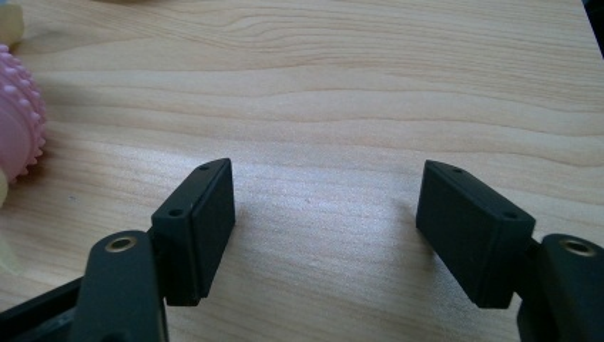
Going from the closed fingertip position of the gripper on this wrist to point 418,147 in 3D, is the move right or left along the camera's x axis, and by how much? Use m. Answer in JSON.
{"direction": "right", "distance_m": 0.036}

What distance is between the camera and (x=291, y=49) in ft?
0.474

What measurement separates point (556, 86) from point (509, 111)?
0.029m

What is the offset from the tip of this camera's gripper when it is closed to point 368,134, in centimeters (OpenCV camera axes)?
(1.7, -2.1, 0.8)

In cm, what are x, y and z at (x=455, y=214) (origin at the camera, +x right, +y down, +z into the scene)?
(3.6, 1.0, 7.3)

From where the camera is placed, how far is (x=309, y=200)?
4.21 inches

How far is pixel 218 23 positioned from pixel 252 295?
12.9 cm

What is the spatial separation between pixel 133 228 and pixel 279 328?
0.189 ft

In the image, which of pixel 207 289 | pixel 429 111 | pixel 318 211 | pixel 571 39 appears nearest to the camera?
pixel 207 289

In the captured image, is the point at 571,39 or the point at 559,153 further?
the point at 571,39

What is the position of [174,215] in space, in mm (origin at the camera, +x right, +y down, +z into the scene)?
(-27, 10, 65)

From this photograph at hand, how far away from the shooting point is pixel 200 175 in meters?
0.081

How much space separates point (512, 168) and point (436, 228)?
55mm

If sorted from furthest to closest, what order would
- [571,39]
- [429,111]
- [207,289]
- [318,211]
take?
[571,39], [429,111], [318,211], [207,289]

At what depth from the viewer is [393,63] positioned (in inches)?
5.51

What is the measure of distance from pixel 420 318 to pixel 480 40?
131mm

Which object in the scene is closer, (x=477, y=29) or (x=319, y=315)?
(x=319, y=315)

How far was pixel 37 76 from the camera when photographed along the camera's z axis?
0.136 m

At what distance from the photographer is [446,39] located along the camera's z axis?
14.8 centimetres

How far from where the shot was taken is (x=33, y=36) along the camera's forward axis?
14.9 cm

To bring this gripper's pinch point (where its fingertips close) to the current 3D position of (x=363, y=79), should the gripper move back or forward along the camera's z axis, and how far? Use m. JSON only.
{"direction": "forward", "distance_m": 0.023}

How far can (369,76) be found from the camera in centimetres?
13.6

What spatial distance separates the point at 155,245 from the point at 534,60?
0.171 m

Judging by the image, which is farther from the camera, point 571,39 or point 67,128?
point 571,39

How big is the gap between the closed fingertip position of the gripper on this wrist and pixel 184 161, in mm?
53

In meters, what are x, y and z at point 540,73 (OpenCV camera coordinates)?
(0.107, -0.044, 0.137)

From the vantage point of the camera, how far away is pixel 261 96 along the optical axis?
0.130 metres
